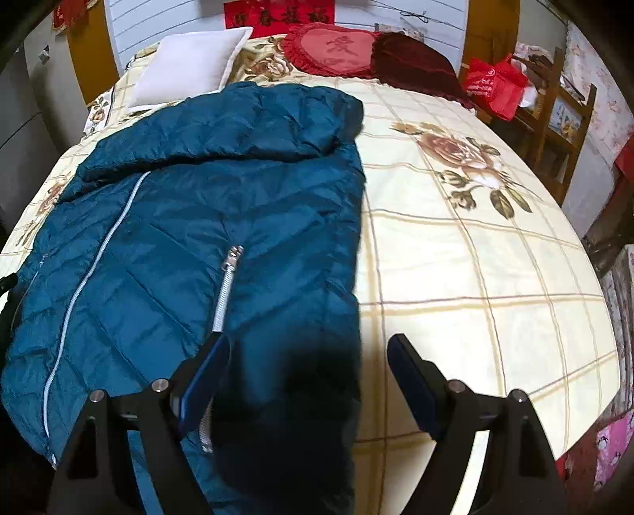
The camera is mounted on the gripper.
Prompt: How far away does the spot at (x=480, y=439) sit from the point where this was shot?
Response: 10.9 cm, roughly.

Prompt: The spot at (x=238, y=324) — depth?
Response: The camera is 14.6 cm from the spot at (x=238, y=324).

Prompt: Find the distance between the spot at (x=302, y=327) and the camera.
Response: Approximately 13.6 cm.

Prompt: Let me know the depth of the spot at (x=490, y=310).
Response: 16.4 cm from the camera.

Prompt: What's the distance to the spot at (x=325, y=107) from the camera position?
Response: It's roughly 24.5 cm from the lens.

